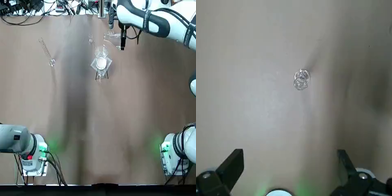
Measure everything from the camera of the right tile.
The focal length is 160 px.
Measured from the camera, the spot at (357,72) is 58.7 centimeters away.
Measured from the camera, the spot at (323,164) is 66.9 centimeters away.
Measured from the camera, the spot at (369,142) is 63.8 centimeters away.
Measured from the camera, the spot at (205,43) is 59.9 centimeters away.
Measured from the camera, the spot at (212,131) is 66.8 centimeters away.
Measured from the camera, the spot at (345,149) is 65.0 centimeters away.
